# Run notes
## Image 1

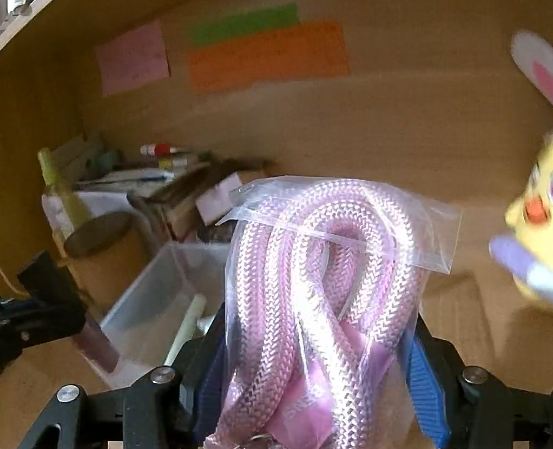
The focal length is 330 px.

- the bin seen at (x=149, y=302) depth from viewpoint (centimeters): 31.5
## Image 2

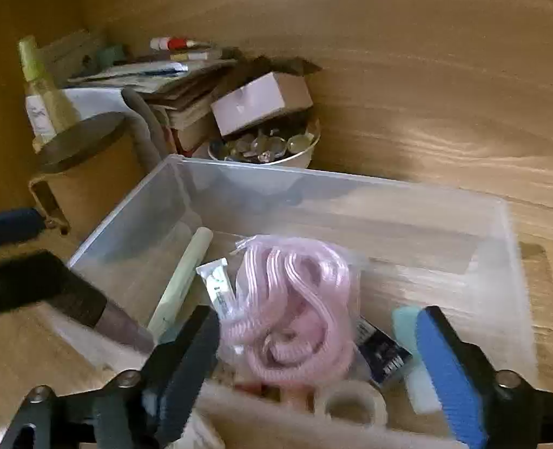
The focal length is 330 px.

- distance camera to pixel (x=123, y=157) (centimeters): 25.6
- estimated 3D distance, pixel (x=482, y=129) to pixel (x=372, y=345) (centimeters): 22.9
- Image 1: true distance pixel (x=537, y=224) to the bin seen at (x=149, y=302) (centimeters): 37.4
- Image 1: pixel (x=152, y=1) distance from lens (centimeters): 32.4
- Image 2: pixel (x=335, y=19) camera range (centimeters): 26.4
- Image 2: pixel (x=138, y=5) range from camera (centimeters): 33.5
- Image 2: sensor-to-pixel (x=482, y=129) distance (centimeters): 26.4
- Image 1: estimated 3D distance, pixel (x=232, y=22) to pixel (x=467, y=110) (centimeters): 28.9
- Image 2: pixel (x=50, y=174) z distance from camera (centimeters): 22.4
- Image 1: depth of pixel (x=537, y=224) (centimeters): 22.4
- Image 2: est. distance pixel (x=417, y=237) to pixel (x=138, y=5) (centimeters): 42.0
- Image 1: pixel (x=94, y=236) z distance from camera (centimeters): 33.1
